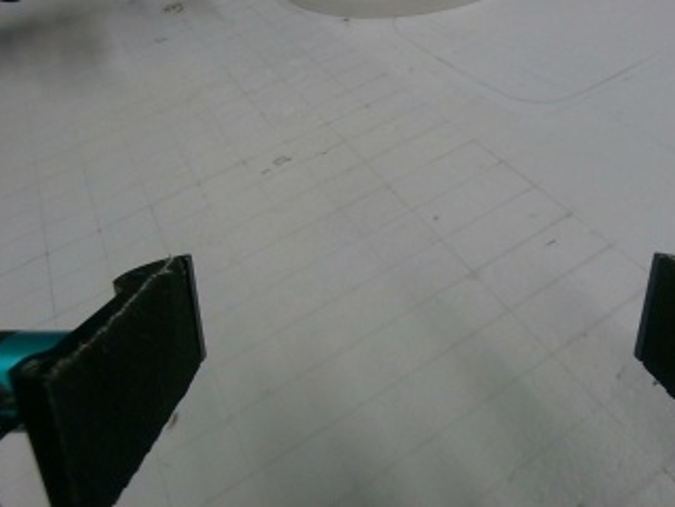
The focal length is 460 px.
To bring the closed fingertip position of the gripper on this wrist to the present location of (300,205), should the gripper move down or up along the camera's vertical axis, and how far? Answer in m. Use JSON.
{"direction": "up", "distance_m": 0.029}

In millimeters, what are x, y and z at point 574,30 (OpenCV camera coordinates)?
(133, -125, 247)

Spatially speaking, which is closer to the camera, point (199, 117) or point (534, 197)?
point (534, 197)

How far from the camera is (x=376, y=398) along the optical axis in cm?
13.5

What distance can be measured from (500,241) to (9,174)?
0.256 meters

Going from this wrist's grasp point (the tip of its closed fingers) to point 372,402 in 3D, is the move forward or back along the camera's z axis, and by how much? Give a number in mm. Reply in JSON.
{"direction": "forward", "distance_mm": 23}

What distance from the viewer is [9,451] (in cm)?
14.0

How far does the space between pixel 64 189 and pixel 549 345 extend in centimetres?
23.4

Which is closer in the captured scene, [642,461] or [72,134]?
[642,461]

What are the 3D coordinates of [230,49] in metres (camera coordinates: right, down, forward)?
(-0.070, -0.134, 0.306)

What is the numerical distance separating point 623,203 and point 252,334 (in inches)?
5.75

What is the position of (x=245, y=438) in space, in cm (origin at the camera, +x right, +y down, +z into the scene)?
(-2.6, 5.4, 13.4)

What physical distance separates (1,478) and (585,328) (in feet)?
0.573

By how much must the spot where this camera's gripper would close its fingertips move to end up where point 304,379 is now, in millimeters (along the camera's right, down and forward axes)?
(-26, 30, 31)

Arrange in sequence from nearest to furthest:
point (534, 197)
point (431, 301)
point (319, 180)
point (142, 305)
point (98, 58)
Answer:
point (142, 305) → point (431, 301) → point (534, 197) → point (319, 180) → point (98, 58)

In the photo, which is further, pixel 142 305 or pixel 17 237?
pixel 17 237

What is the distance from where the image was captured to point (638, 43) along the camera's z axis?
0.758ft

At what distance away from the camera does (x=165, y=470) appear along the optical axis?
0.437 ft

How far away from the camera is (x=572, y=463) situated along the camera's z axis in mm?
114

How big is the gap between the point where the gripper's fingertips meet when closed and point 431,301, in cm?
4.8

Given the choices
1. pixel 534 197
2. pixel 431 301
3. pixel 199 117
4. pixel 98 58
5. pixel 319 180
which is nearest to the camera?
pixel 431 301

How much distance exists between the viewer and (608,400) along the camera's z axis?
0.122 metres

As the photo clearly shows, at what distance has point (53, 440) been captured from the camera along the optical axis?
5.6 centimetres

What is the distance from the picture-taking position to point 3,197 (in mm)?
243

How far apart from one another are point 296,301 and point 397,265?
3.9 centimetres

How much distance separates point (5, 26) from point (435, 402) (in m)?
0.480

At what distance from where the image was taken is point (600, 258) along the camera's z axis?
0.507ft
